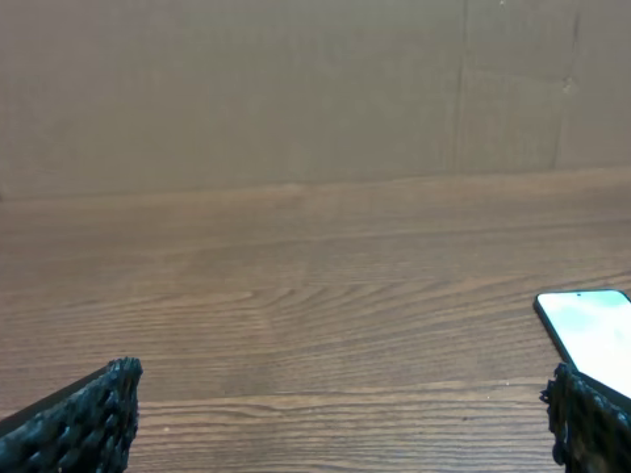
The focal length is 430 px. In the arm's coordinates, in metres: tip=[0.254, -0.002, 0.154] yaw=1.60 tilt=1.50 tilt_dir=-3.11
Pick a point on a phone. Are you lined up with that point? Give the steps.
Phone: pixel (609, 342)
Spot straight below the gripper: below the image
Offset right in the image ≈ 0.185 m
Offset up in the image ≈ 0.170 m
Image right, in the arm's axes = (cos(yaw), sin(yaw)) = (cos(1.60), sin(1.60)) = (-0.029, 1.000)
Image up, in the arm's axes = (-sin(yaw), cos(yaw)) = (-1.000, -0.029)
Move = offset right · image right + offset up · image up = 0.185 · (-0.029, 1.000) + 0.170 · (-1.000, -0.029) = (-0.175, 0.180) m
New position = tip + move = (0.254, -0.002) + (-0.175, 0.180) = (0.079, 0.178) m
Length of the move = √((-0.175)² + 0.180²) = 0.251 m
Lined up (within 0.02 m)? 0.251 ≥ 0.02, so no
